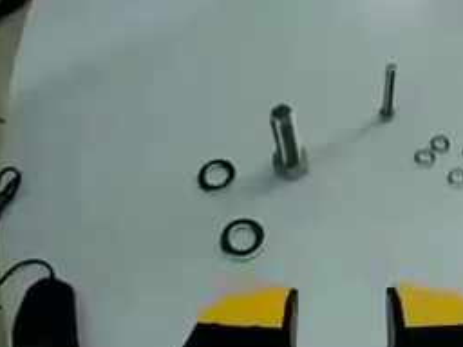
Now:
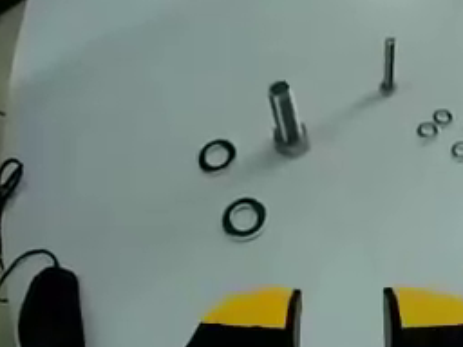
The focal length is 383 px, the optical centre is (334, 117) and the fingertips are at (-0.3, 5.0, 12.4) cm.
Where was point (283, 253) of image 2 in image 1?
[280, 272]
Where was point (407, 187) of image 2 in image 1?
[404, 211]
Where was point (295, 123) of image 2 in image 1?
[295, 147]
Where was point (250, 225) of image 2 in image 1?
[248, 244]
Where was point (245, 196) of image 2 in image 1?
[244, 216]
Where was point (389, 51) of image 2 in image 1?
[390, 77]
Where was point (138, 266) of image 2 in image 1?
[135, 280]
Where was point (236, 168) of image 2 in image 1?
[235, 189]
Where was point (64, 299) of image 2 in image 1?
[59, 309]
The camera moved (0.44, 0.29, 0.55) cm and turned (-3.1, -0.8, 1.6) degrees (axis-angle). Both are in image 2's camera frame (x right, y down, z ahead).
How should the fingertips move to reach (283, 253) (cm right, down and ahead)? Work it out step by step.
Same point in image 1: (280, 272)
Lens distortion: too large to triangulate
Depth ~ 27.4 cm
Right of the camera ~ -3.9 cm
Down from the camera ~ 10.3 cm
From the fingertips = (right, down, depth) - fingertips = (-3.9, 10.3, 27.4) - (-0.3, 5.0, 12.4) = (-3.6, 5.3, 15.0) cm
Between the fingers? no
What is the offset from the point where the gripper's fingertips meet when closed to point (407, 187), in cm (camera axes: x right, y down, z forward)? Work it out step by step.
Same point in image 1: (404, 211)
Lens distortion: small
Corrected for the turn = (404, 211) rotated by (3.1, 0.8, -1.6) degrees = (411, 187)
Parallax in x = 411 - 407 = 4 px, too small to triangulate
Depth ~ 30.5 cm
Right of the camera ~ 6.0 cm
Down from the camera ~ 5.7 cm
From the fingertips = (right, down, depth) - fingertips = (6.0, 5.7, 30.5) - (-0.3, 5.0, 12.4) = (6.3, 0.7, 18.1) cm
Between the fingers? no
